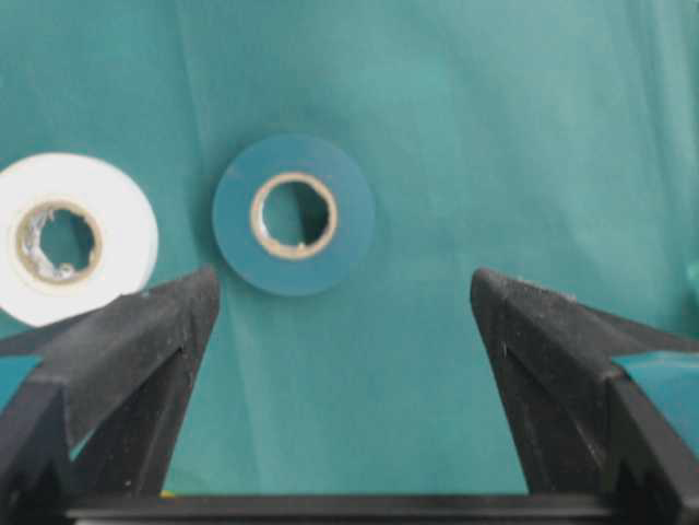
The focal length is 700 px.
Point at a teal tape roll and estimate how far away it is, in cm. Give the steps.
Pixel: (280, 268)
Endpoints: (213, 214), (374, 214)
Size in pixels = 374 - 213 = 161 px
Physical size ~ 7.1 cm
Distance = focal length * physical size / size in pixels = 700 * 7.1 / 161 = 30.9 cm
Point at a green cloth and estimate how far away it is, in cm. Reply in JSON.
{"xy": [520, 133], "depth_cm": 32.4}
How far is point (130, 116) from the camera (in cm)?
31.7
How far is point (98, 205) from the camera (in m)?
0.303
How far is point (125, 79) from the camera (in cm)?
31.5
